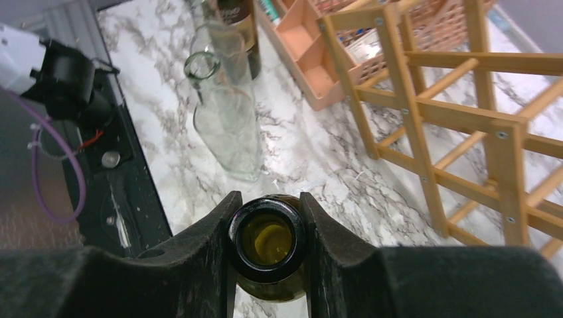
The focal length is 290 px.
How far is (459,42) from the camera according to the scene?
523 millimetres

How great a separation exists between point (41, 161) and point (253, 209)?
0.534 meters

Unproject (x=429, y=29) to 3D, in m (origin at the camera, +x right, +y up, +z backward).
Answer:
(0.224, 0.201, -0.437)

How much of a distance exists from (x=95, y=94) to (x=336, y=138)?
0.390 metres

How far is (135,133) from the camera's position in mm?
495

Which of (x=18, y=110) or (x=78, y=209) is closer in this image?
(x=78, y=209)

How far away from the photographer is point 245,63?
359mm

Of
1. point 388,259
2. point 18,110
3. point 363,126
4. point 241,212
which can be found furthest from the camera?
point 18,110

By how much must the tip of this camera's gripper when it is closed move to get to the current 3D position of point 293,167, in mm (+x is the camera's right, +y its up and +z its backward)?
(23, 7, -319)

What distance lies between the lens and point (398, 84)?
1.013ft

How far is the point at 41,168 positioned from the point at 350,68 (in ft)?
1.725

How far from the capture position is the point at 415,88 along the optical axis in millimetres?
458

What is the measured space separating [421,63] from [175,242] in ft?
1.422

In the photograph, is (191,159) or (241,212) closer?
(241,212)

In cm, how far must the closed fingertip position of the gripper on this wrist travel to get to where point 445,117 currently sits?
23.2

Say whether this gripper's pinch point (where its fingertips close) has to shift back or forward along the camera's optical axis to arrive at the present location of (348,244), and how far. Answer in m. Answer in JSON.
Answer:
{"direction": "back", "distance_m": 0.069}

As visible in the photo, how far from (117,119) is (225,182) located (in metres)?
0.225

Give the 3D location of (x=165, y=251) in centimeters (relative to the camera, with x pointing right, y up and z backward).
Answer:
(-3.0, -2.3, -7.4)

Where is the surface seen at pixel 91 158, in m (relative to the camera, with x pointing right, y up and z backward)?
(-0.316, 0.004, -0.473)

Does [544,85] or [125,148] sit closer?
[125,148]

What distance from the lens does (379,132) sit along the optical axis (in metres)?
0.487

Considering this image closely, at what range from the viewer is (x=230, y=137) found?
305 millimetres

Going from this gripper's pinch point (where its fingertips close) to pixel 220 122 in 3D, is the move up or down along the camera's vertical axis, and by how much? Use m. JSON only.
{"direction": "up", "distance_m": 0.057}

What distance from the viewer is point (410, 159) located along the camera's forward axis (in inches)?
15.50

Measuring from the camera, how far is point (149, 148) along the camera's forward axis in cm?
48.3

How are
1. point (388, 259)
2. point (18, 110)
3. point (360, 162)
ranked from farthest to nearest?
point (18, 110)
point (360, 162)
point (388, 259)

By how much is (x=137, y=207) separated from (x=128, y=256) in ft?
0.242
